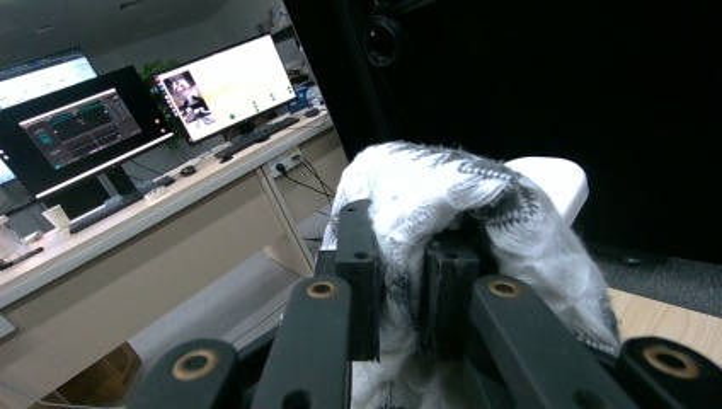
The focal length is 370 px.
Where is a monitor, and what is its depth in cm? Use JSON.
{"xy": [227, 87], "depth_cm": 182.9}
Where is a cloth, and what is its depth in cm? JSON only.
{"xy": [428, 184], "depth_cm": 8.5}
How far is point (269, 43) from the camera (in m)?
1.869
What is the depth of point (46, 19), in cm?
403.8
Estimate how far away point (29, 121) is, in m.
1.453
